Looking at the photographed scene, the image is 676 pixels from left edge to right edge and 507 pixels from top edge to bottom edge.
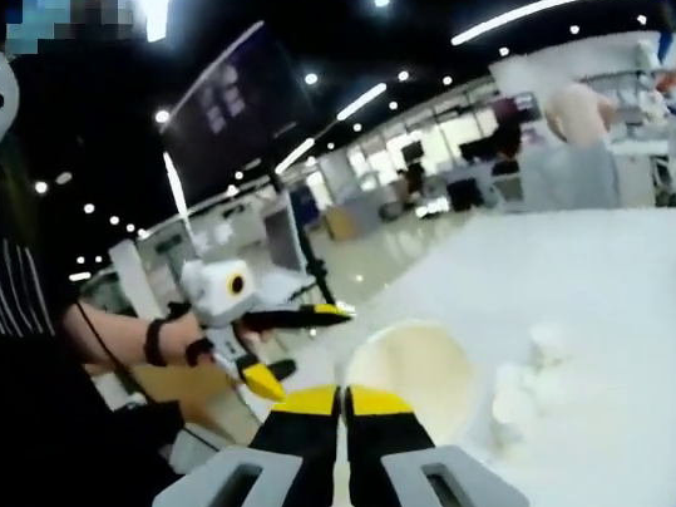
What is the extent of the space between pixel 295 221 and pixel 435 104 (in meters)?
5.559

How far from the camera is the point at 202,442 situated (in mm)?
261

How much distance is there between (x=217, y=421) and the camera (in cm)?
160.0

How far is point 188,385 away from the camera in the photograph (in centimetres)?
170.6

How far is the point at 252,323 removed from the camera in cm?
32.1

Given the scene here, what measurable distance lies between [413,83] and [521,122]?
9.390ft

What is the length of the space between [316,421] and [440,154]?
5.823m

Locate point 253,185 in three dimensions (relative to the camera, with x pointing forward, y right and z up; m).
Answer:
(5.727, -1.905, 1.571)

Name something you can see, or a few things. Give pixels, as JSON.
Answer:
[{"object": "paper cup", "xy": [414, 362]}]

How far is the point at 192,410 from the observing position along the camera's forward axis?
1705mm

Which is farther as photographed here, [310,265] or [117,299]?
[117,299]

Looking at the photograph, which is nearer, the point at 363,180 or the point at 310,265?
the point at 310,265

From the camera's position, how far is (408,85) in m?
4.400

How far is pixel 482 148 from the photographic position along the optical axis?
4.042 metres

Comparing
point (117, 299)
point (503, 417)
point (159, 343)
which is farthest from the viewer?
point (117, 299)

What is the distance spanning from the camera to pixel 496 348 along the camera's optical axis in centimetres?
39.9

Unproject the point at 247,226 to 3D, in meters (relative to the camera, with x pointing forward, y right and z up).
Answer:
(5.887, -2.077, 0.636)

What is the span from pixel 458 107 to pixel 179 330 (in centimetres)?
583.0
